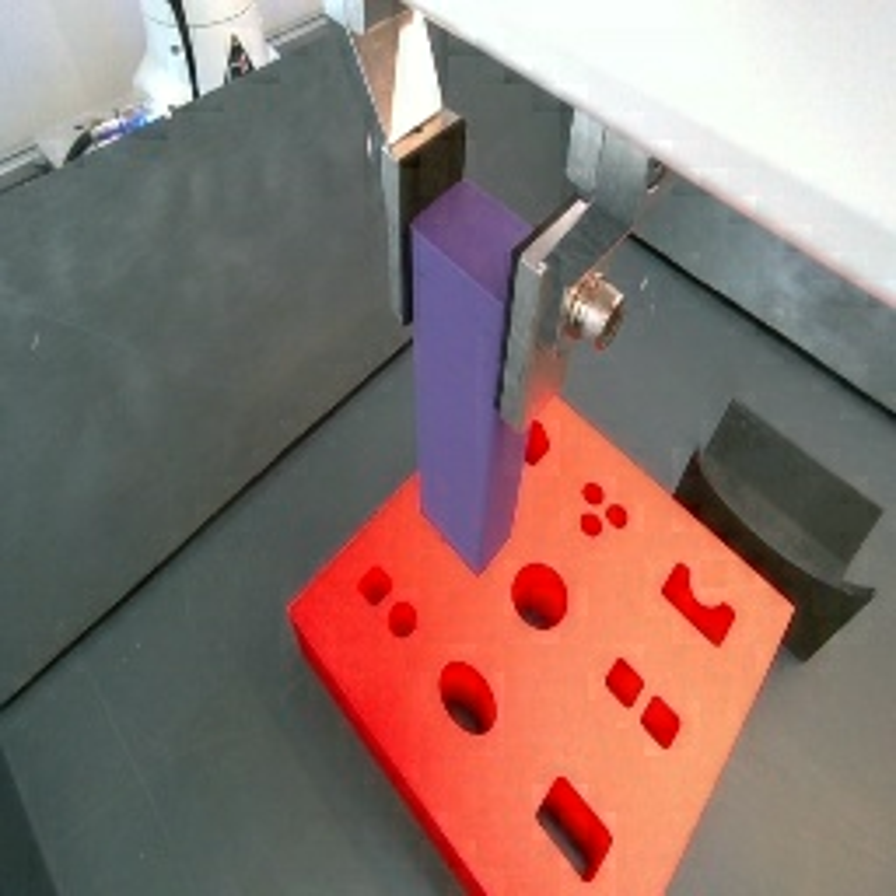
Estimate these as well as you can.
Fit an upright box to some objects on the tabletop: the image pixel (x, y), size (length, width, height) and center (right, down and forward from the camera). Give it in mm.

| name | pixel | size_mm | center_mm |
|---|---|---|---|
| black curved block | [761, 495] | [119, 111, 63] | [243, 35, 408] |

